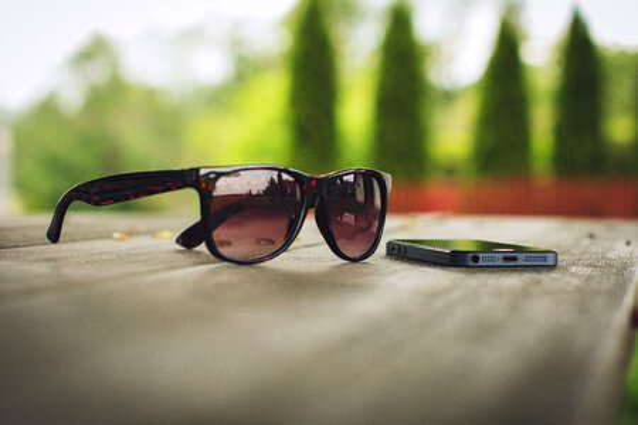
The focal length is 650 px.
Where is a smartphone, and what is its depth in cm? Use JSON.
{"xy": [471, 252], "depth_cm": 33.7}
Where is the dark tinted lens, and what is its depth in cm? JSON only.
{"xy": [254, 213], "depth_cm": 37.5}
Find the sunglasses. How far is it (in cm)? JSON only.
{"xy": [257, 208], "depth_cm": 37.7}
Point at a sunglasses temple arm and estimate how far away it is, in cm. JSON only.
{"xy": [119, 191], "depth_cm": 35.3}
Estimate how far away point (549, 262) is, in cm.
34.2
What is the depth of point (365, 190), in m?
0.414
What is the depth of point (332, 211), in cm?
39.6
